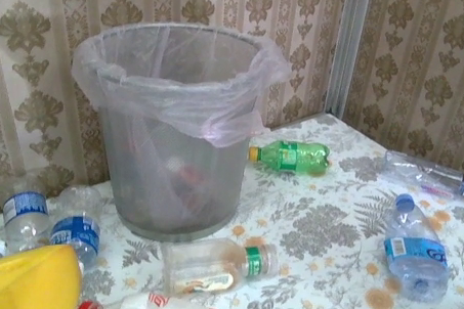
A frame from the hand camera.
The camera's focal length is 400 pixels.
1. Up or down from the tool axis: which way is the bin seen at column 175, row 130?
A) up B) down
B
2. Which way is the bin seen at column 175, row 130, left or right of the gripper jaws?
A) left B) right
A
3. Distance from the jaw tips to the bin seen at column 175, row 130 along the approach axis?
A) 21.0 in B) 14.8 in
B
